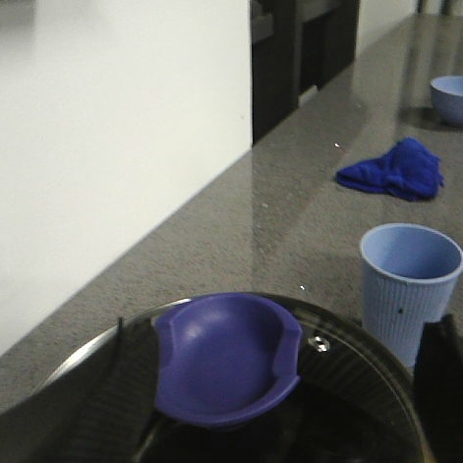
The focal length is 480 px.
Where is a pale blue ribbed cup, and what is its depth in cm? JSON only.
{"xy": [413, 264], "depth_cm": 43.1}
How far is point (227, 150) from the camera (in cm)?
77.1
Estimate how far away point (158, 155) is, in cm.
59.0
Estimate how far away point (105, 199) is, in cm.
51.5
